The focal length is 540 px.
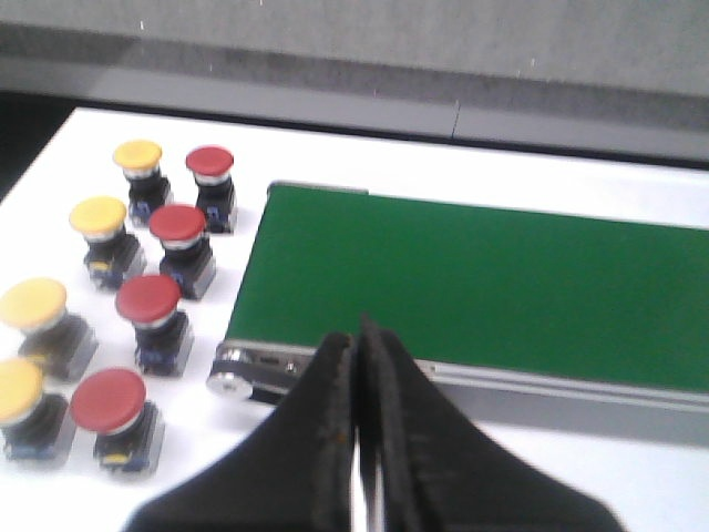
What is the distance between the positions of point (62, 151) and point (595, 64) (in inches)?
21.36

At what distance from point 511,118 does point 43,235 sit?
460 millimetres

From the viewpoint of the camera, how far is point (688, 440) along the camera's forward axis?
0.38m

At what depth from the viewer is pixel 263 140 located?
0.59 m

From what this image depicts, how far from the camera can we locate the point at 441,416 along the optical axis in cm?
8.2

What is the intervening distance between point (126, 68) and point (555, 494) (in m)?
0.60

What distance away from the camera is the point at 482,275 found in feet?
1.25

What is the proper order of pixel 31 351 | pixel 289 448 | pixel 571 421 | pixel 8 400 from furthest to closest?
pixel 571 421
pixel 31 351
pixel 8 400
pixel 289 448

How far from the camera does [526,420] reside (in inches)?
14.87

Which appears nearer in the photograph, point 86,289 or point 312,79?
point 86,289

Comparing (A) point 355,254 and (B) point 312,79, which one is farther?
(B) point 312,79

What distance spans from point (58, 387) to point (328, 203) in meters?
0.23

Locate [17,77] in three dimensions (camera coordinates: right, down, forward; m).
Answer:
(-0.363, -0.176, 0.588)

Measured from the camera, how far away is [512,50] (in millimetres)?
562

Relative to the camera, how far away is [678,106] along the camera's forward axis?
1.778 ft

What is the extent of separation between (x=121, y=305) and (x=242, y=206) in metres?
0.19

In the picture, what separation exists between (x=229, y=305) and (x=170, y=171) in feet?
0.59

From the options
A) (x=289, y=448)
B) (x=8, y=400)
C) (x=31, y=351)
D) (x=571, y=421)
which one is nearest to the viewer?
(x=289, y=448)

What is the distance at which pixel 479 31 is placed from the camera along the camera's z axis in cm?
59.1

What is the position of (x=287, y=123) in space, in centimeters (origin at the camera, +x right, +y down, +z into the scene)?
(-7.6, -13.1, 60.6)

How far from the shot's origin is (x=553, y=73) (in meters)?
0.53

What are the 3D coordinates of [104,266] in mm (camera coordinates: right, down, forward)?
(-186, 19, 406)

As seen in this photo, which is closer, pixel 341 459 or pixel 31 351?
pixel 341 459
